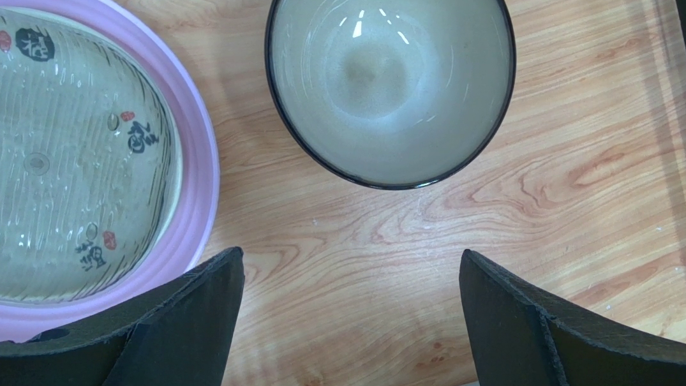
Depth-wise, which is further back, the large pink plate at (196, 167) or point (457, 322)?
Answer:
point (457, 322)
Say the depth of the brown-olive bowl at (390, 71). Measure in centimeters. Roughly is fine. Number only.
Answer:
26
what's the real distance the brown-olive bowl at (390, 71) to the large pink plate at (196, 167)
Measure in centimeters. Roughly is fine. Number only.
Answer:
13
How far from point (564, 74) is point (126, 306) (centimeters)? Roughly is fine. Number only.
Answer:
31
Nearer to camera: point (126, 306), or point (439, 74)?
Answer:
point (126, 306)
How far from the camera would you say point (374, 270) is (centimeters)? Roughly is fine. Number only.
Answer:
28
